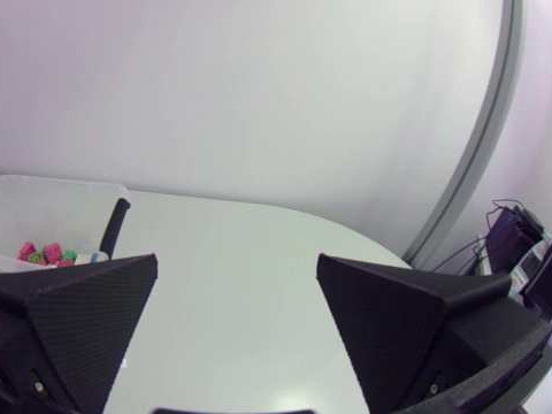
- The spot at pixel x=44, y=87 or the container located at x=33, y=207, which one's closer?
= container located at x=33, y=207
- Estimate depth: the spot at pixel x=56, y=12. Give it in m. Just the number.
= 0.298
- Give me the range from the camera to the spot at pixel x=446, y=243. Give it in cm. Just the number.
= 100.1
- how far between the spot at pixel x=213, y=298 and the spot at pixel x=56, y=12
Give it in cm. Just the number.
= 72.2
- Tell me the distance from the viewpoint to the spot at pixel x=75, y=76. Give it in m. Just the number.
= 0.421
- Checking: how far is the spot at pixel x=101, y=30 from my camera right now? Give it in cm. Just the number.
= 37.8
